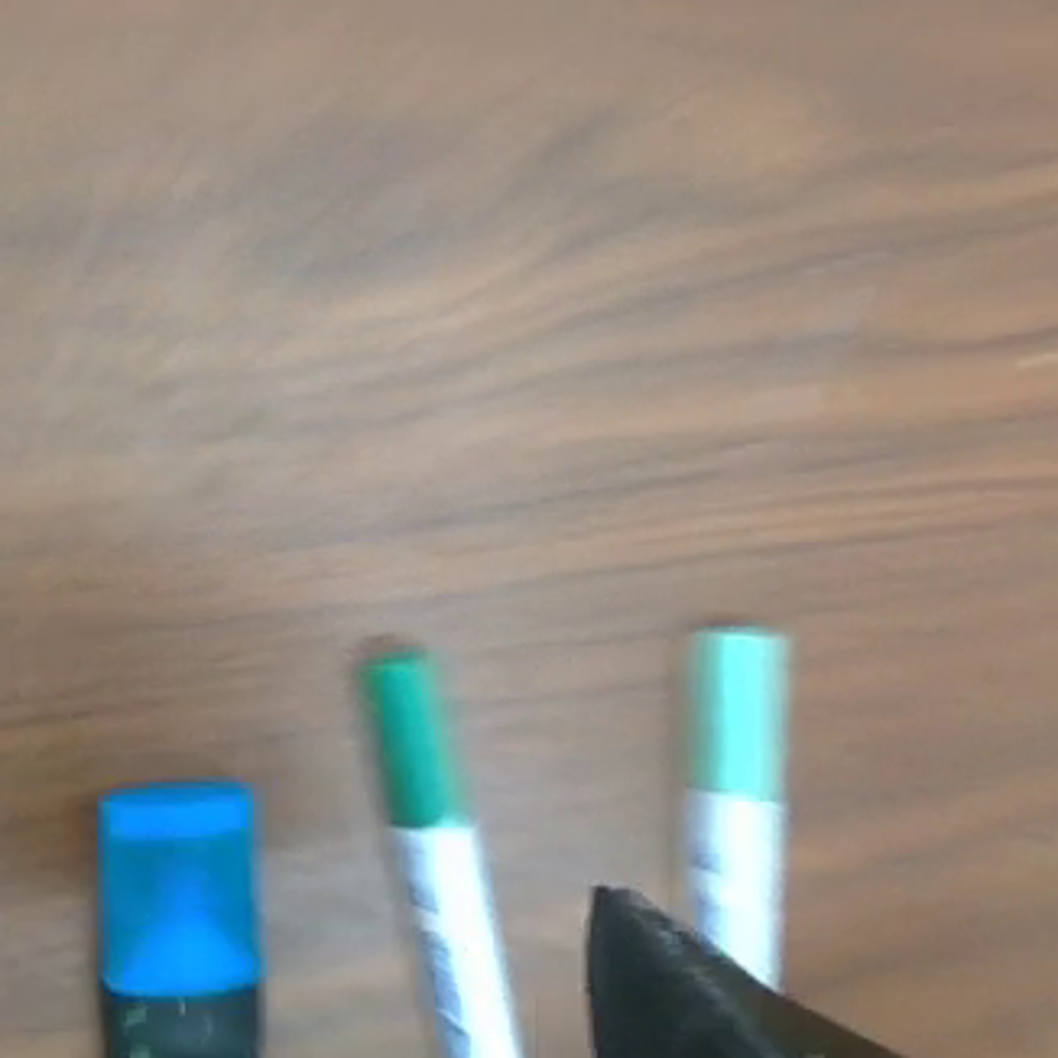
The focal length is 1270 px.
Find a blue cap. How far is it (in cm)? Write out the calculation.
Position in the image: (176, 842)
Opposite edges: (181, 783), (181, 994)
Size in pixels = 994 − 783 = 211 px
Real size ≈ 3.5 cm
Distance from the camera = focal length × real size ÷ size in pixels = 1270 × 3.5 ÷ 211 = 21.1 cm
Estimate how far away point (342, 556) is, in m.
0.221
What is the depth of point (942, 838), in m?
0.257
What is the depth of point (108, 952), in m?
0.211
